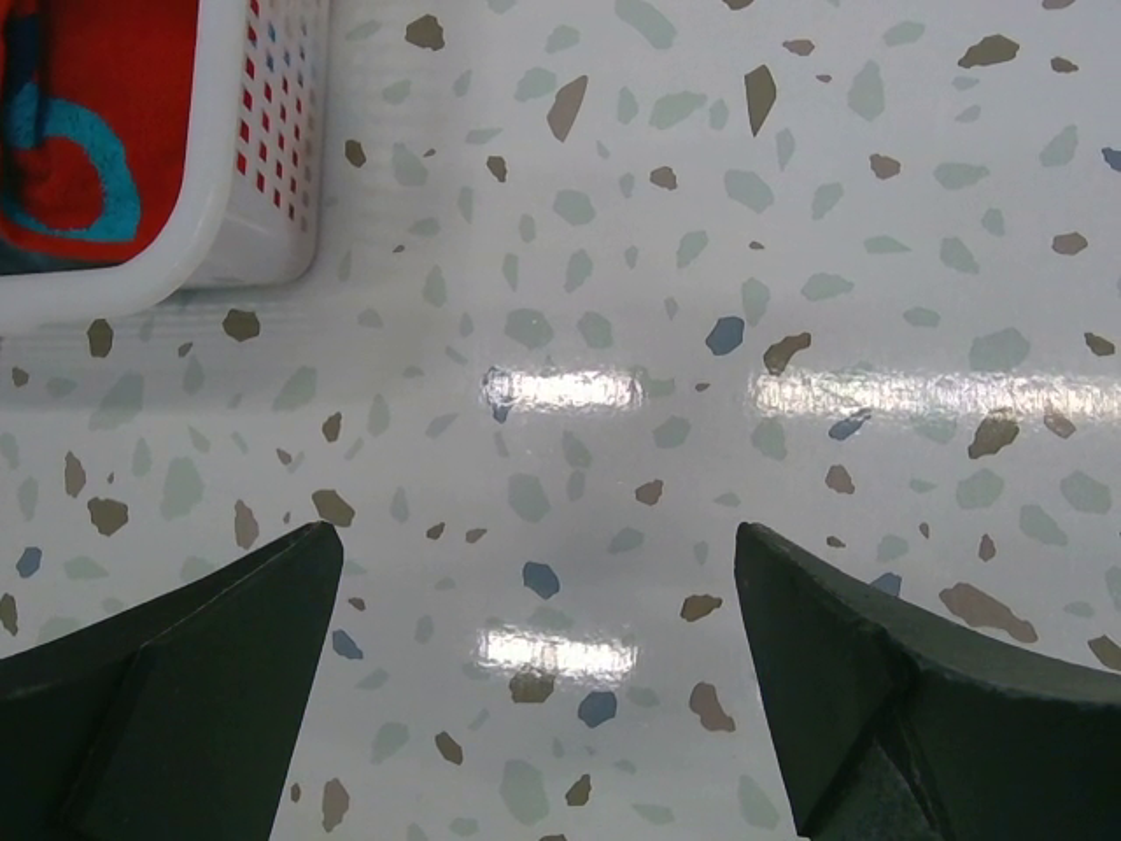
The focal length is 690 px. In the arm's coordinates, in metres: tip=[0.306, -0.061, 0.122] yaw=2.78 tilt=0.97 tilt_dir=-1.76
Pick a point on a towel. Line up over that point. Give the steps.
Towel: at (95, 86)
Going straight down, the gripper lands at: (618, 523)
Gap right in the image ~ -0.198 m
Gap up in the image ~ 0.169 m
Image right, in the arm's axes = (cos(yaw), sin(yaw)) = (cos(2.78), sin(2.78)) = (-0.935, 0.354)
Image up, in the arm's axes = (-sin(yaw), cos(yaw)) = (-0.354, -0.935)
Move = gap right * image right + gap up * image up = -0.198 * (-0.935, 0.354) + 0.169 * (-0.354, -0.935) = (0.125, -0.228) m
Goal = tip + move = (0.306, -0.061) + (0.125, -0.228) = (0.431, -0.289) m
Distance to move = sqrt(0.125**2 + (-0.228)**2) = 0.260 m
Lined up before the move (within 0.02 m)? 0.260 >= 0.02, so no
